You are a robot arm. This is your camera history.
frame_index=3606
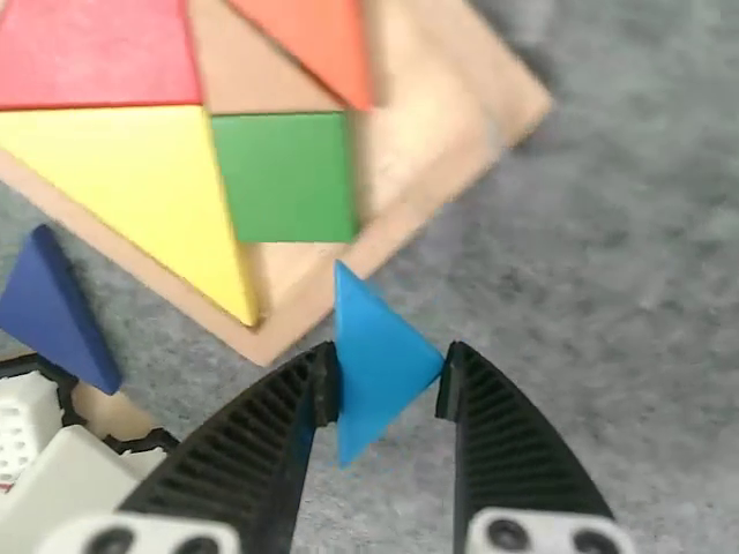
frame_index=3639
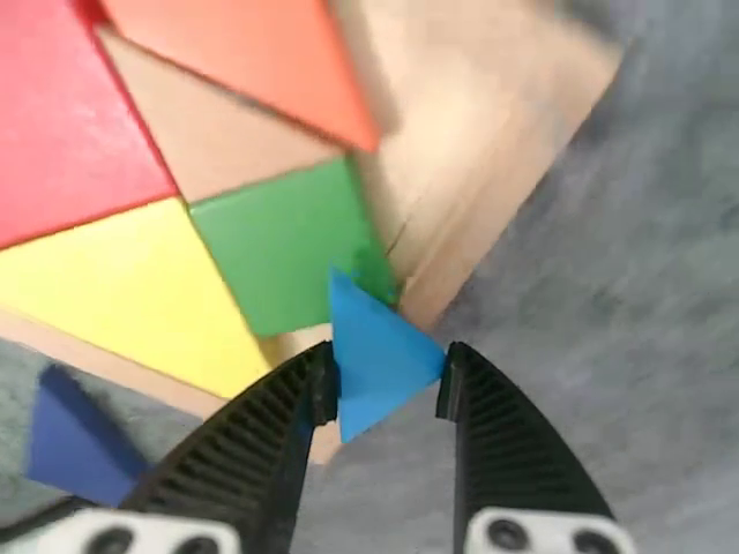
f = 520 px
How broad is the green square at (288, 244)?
3.6 cm
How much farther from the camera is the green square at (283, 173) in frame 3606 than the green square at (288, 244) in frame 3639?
2.7 cm
